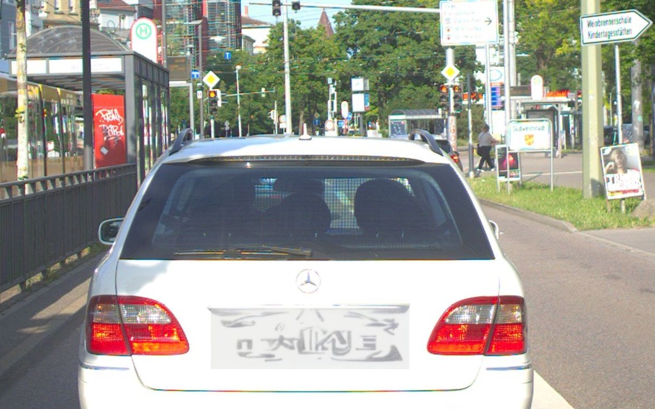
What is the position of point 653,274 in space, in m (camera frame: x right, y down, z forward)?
(3.47, 0.74, 20.27)

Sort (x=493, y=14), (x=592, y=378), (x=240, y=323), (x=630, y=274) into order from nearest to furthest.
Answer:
(x=240, y=323), (x=592, y=378), (x=630, y=274), (x=493, y=14)

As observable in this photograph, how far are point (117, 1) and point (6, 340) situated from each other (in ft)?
28.2

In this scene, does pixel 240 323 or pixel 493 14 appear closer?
pixel 240 323

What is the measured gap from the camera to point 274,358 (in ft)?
22.0

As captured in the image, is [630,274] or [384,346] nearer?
[384,346]

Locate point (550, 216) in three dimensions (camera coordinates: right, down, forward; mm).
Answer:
(4048, 214, 34539)

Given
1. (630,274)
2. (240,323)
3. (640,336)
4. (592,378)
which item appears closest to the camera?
(240,323)

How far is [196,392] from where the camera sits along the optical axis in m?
6.59

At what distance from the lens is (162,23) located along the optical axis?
37.8 m

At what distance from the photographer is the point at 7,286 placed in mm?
14650

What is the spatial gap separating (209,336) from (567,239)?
21.7 m

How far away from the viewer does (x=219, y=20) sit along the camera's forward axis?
5310 cm

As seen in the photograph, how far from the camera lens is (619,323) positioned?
1486cm

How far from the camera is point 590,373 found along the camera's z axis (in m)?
12.0

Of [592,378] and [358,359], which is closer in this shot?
[358,359]

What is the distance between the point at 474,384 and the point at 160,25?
31.7 m

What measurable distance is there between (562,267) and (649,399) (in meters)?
10.6

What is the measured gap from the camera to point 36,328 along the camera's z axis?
44.7 ft

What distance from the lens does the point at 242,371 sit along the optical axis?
6.59 metres

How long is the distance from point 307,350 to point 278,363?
126mm

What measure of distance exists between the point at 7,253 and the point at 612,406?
580 cm

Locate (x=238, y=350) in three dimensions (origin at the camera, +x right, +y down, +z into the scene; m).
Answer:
(-0.30, 0.49, 6.41)
